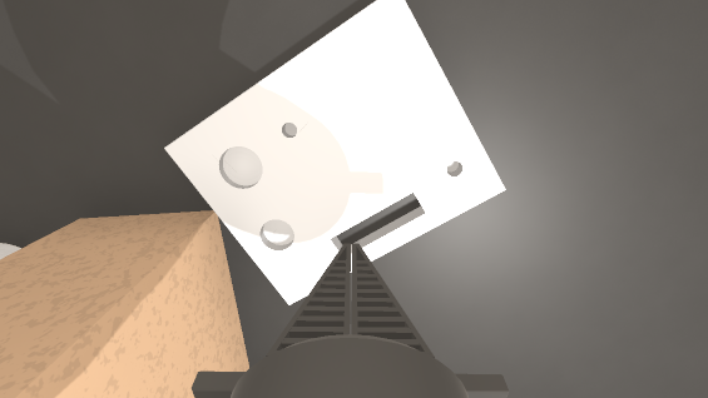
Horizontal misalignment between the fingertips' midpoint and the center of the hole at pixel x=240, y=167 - 0.071m
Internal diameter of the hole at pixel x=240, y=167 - 0.025m
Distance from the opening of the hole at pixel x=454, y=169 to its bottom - 0.009m
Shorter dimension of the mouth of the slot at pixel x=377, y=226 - 0.015m
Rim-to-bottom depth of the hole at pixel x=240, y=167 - 0.005m
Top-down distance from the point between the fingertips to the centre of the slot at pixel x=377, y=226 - 0.014m
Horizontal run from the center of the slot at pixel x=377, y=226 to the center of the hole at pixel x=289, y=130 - 0.074m
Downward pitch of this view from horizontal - 69 deg
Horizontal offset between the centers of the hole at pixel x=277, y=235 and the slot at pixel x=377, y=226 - 0.059m
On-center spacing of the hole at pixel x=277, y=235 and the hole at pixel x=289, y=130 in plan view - 0.063m
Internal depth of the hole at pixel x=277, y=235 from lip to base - 0.007m
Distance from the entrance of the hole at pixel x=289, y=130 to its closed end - 0.007m
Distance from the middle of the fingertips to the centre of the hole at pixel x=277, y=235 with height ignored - 0.046m
